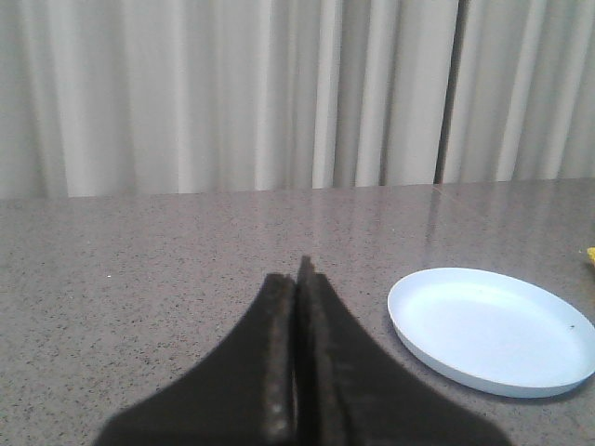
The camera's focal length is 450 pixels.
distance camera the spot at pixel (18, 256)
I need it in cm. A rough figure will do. 56 centimetres.
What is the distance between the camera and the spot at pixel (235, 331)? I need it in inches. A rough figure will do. 3 inches.
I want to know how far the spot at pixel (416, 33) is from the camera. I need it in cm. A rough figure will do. 81 centimetres.
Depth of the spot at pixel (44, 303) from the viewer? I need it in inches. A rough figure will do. 18 inches.
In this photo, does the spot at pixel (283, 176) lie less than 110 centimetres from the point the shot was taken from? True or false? True.
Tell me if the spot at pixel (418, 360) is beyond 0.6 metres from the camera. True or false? False.
